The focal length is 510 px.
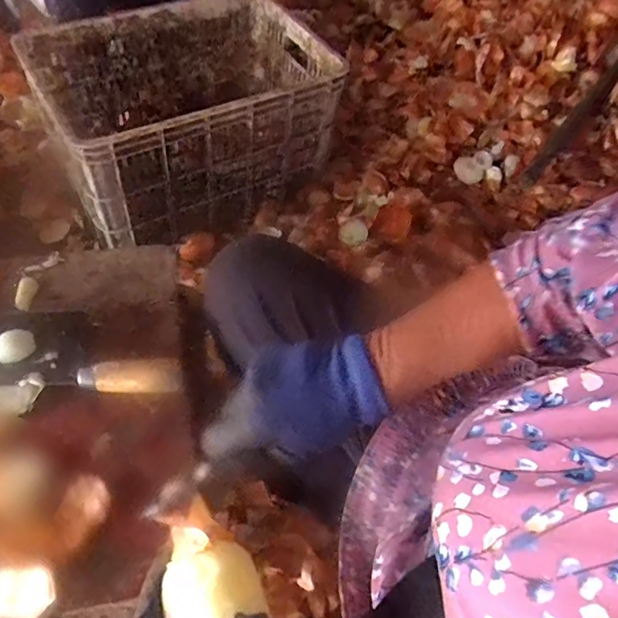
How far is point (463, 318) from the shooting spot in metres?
0.360

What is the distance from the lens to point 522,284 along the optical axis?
354 mm

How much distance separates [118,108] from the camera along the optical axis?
2.894 feet

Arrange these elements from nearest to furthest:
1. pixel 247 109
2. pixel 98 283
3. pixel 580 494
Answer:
pixel 580 494, pixel 98 283, pixel 247 109

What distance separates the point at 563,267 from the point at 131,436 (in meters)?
0.375

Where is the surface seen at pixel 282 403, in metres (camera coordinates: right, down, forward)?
(-0.018, 0.064, 0.348)

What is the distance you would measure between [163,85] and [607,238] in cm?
82.2

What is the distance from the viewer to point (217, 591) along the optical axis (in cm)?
24.7

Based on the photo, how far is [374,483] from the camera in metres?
0.428

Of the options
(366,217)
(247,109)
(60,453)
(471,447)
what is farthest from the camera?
(366,217)

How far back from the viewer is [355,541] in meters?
0.416

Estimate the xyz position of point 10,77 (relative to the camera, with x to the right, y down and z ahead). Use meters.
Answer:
(-0.544, -0.421, 0.898)

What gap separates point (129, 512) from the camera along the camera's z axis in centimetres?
42.3

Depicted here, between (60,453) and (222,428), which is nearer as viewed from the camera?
(222,428)

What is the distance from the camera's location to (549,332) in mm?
360

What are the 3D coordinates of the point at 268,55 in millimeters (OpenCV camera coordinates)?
(-74, -460, 916)

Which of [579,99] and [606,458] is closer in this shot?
[606,458]

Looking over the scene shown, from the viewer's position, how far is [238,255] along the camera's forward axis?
48.6 centimetres

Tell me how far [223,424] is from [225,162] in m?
0.556

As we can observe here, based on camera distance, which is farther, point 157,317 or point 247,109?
point 247,109

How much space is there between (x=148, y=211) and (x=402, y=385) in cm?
57.7

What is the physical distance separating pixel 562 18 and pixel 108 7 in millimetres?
677

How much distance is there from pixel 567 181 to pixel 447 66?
0.930 feet
